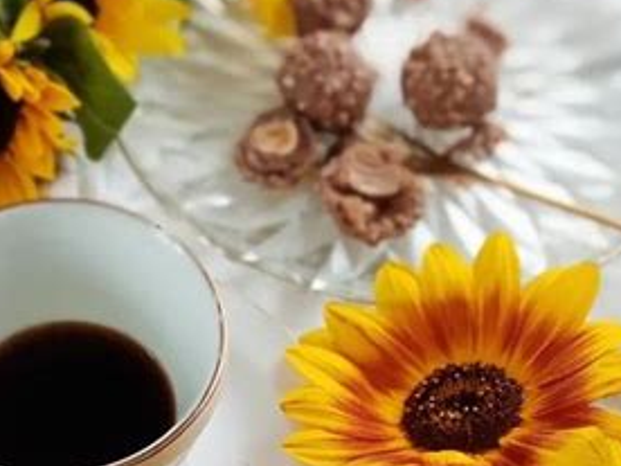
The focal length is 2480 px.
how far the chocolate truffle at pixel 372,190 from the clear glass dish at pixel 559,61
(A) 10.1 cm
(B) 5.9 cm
A
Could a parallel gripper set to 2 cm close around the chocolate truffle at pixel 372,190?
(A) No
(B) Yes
A
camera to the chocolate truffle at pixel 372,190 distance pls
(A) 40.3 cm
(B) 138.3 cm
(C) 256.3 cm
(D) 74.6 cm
D
